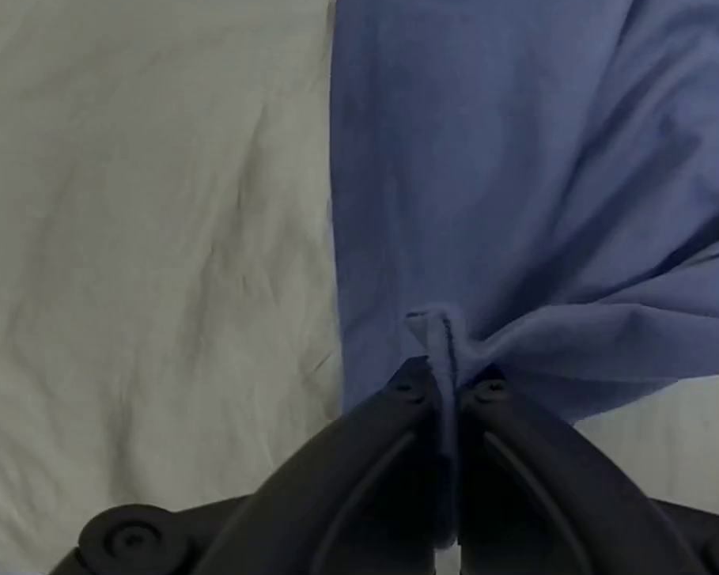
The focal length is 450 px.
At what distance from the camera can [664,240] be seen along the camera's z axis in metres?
0.16

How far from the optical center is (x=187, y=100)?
17.3 centimetres

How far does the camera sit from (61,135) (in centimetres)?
16.9

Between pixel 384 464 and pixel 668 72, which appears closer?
pixel 384 464

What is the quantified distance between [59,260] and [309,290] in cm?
10.4

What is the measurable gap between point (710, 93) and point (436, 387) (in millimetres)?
207

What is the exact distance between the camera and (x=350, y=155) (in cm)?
16.8

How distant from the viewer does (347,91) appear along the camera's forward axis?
171 millimetres

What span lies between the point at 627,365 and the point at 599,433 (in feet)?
0.11

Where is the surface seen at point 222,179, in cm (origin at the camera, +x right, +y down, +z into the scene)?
(-5.4, -3.9, 16.8)

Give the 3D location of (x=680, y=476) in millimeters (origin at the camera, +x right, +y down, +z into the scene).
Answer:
(132, 95, 157)

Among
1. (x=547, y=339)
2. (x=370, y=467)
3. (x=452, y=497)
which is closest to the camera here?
(x=370, y=467)

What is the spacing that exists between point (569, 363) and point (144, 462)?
15.2cm

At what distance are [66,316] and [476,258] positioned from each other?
15.8cm

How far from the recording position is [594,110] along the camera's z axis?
16.5cm

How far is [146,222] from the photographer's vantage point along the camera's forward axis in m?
0.16

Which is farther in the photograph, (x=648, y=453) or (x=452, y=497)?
(x=648, y=453)

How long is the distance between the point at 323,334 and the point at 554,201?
99 mm

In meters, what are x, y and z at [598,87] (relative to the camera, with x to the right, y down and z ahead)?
(0.105, -0.086, 0.164)

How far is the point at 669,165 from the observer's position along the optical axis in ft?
0.52

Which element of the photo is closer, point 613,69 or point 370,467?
point 370,467

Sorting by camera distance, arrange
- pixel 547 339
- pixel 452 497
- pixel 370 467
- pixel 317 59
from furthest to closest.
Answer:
pixel 317 59
pixel 547 339
pixel 452 497
pixel 370 467

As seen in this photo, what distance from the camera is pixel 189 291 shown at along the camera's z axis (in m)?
0.16
